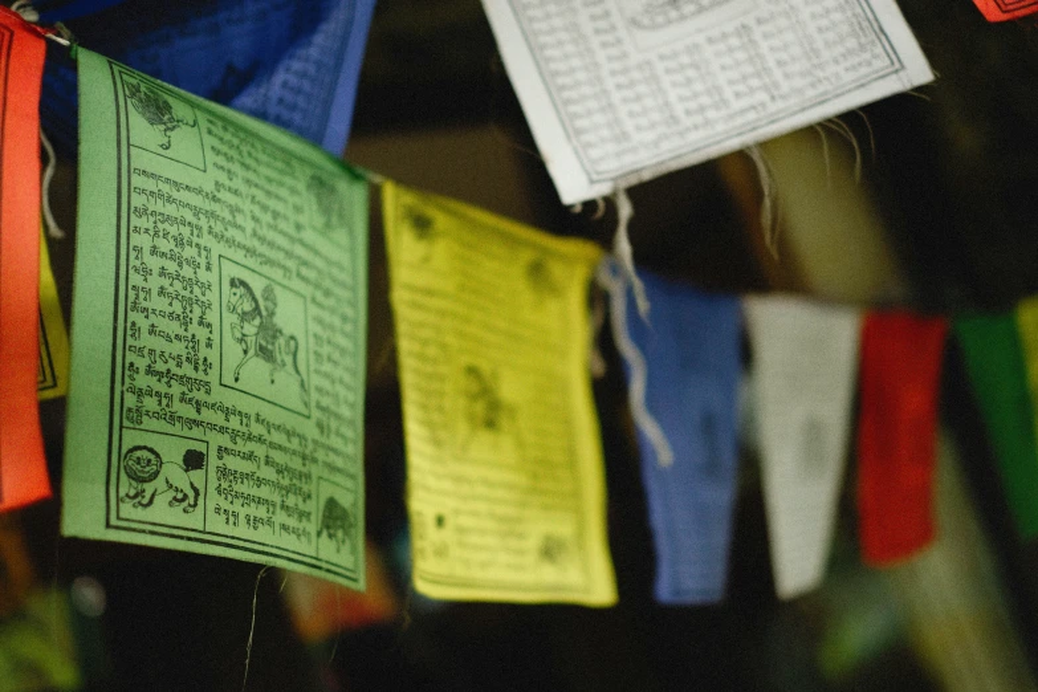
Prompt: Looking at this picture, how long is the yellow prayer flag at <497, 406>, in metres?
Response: 0.209 metres

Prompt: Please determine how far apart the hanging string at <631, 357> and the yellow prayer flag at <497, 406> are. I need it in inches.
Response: 4.9 inches

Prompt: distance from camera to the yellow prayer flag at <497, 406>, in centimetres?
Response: 58.2 centimetres

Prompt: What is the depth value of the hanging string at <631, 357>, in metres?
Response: 0.674 metres

